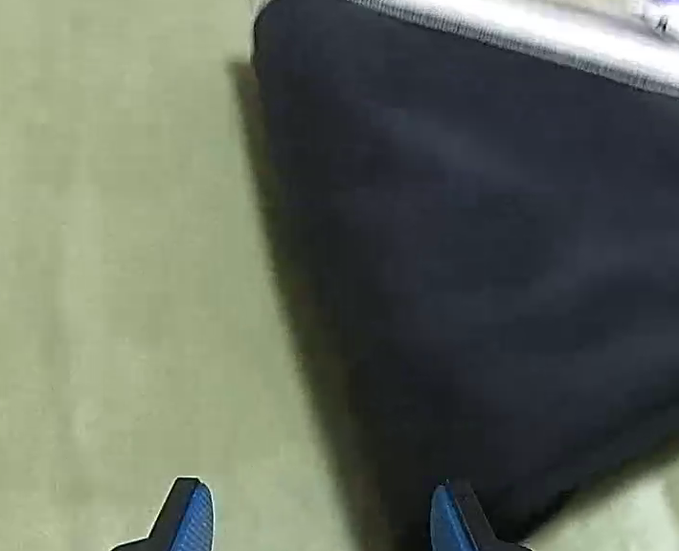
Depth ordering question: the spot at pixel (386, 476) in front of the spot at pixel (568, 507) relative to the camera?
Yes.
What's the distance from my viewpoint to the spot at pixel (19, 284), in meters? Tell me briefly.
Close to 0.186 m.
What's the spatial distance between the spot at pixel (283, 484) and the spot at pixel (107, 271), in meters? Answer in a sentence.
That's roughly 0.099 m.
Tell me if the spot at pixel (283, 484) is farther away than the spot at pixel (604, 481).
No.
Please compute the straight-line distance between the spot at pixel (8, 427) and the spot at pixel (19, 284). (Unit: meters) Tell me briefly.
Estimated: 0.056 m.
